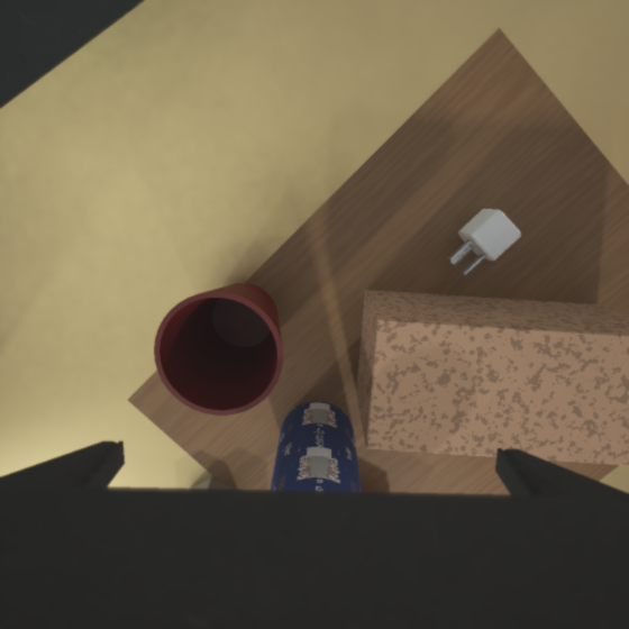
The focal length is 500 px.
[request] What's the range from the camera to the cup at (220,349)? Use mm. Leave out the unit.
[reply] 336
[request] Does the gap between the lens and the box at (494,376) exceed 650 millimeters? True or false?
[reply] false
[request] farther from camera: the spot at pixel (14,46) than the charger at (485,237)? True or false?
[reply] true
[request] distance from the cup at (220,349) to the box at (494,376)? Use mm. Leave out the unit.
[reply] 173
